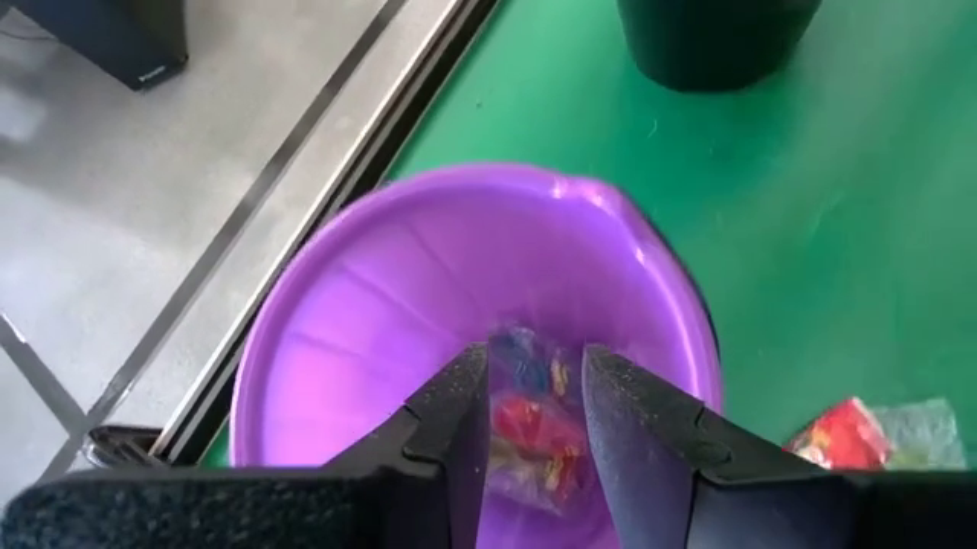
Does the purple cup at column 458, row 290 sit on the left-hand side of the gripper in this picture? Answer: yep
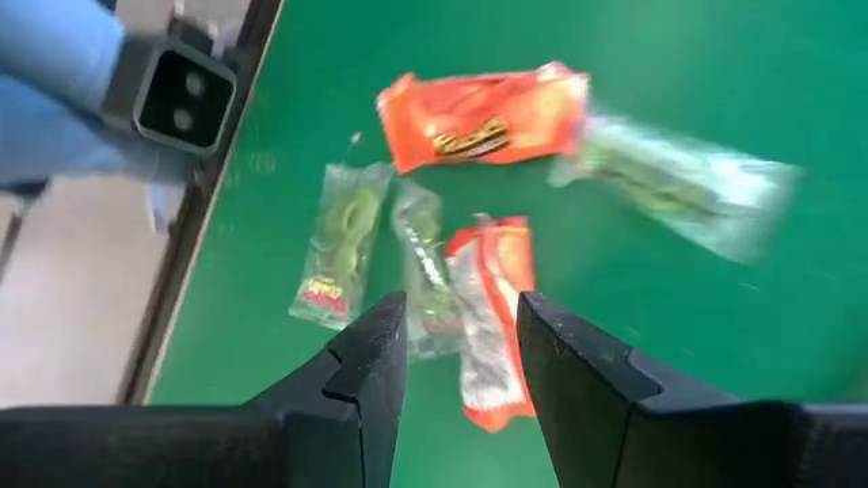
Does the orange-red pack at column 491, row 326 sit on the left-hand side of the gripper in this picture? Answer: nope
